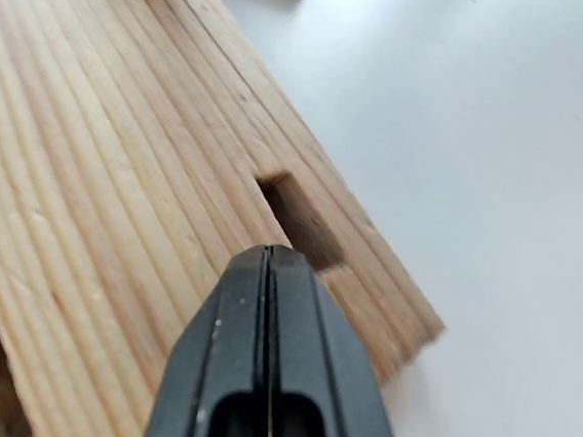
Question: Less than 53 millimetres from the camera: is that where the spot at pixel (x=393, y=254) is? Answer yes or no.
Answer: No

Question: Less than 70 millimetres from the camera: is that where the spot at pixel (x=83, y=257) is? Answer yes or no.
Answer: No

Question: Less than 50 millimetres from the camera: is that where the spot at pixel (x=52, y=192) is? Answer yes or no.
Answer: No

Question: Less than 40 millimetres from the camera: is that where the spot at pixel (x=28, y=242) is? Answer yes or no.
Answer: No

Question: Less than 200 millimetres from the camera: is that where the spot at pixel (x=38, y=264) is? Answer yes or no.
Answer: Yes

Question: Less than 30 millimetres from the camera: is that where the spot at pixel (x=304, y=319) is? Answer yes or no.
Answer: No

